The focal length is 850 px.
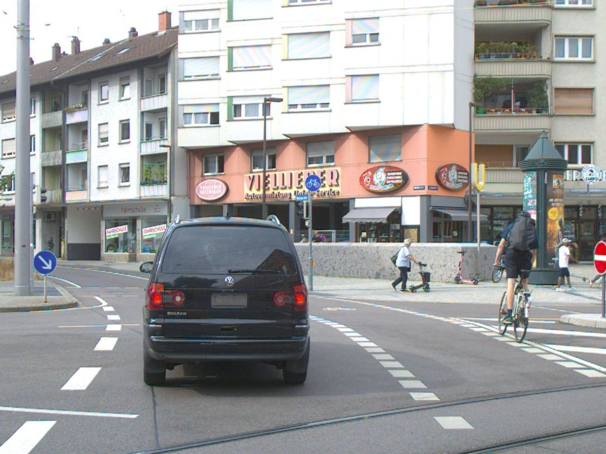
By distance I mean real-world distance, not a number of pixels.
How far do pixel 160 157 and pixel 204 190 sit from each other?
16.1 ft

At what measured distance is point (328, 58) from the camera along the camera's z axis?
150 feet

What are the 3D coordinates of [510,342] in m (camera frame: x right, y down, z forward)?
(3.16, 1.68, 12.97)

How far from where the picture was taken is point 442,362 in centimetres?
1076

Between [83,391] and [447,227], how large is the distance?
38.5 meters

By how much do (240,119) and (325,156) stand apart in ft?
19.1

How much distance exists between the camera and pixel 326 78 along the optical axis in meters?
45.8

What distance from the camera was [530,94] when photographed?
45.9 metres

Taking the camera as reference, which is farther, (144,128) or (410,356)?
(144,128)

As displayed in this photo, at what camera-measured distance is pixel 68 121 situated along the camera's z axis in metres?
61.9

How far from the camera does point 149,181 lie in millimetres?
55165

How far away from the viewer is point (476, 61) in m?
45.5

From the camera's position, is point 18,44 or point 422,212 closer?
point 18,44

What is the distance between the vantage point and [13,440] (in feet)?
21.0

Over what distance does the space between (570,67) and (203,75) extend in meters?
21.3

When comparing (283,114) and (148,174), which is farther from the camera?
(148,174)

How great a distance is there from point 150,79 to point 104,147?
19.3 feet

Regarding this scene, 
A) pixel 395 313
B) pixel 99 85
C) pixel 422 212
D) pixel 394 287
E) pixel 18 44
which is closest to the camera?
pixel 395 313

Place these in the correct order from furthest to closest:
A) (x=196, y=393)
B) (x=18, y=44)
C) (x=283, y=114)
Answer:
1. (x=283, y=114)
2. (x=18, y=44)
3. (x=196, y=393)

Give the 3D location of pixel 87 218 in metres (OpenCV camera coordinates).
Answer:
(-16.12, -0.59, 63.00)

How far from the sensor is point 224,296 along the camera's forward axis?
8019mm

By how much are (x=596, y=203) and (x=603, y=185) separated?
38.9 inches

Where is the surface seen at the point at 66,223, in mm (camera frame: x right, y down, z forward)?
(-17355, -247, 61770)
